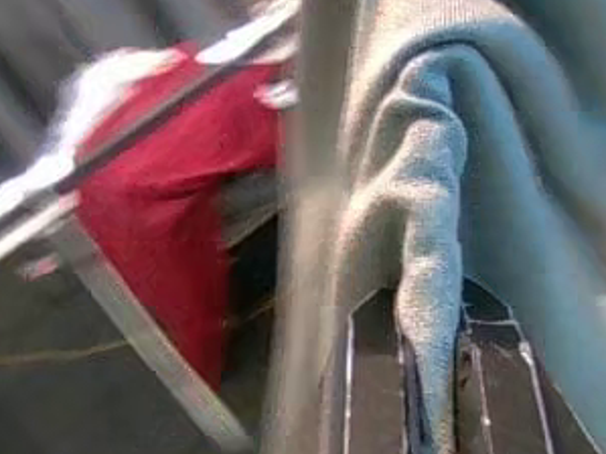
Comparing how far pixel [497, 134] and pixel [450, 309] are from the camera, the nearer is pixel [450, 309].
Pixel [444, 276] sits 3 inches from the camera.
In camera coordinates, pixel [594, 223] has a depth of 6 inches.
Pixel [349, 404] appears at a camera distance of 3 inches.
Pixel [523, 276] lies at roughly 4 inches from the camera.
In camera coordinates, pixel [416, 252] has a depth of 4 inches.
